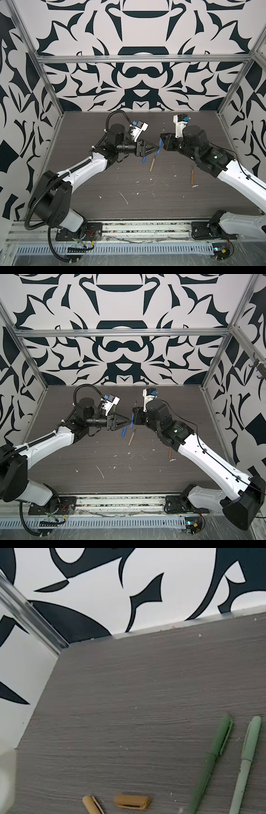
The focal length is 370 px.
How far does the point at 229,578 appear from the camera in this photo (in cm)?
60.3

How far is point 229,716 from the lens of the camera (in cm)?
48.2

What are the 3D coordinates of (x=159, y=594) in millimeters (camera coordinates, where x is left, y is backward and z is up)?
(-53, -689, 141)

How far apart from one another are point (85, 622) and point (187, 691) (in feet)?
1.126

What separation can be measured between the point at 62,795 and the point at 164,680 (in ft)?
0.792

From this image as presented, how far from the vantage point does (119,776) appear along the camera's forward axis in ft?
1.813

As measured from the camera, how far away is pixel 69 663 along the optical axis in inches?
32.42

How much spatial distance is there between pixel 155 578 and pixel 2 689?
391mm

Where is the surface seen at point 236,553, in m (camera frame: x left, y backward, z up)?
(-0.160, -0.567, 0.176)

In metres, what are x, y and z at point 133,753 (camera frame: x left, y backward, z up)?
(-0.003, -0.561, -0.108)

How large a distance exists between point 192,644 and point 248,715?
18.9 centimetres

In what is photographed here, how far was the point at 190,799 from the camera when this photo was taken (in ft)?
1.491

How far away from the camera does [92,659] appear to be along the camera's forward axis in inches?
30.73

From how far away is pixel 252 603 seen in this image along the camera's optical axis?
61.3cm

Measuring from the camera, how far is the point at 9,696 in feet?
2.731

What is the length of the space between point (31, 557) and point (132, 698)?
315 millimetres

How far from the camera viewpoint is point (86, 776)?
0.593 meters
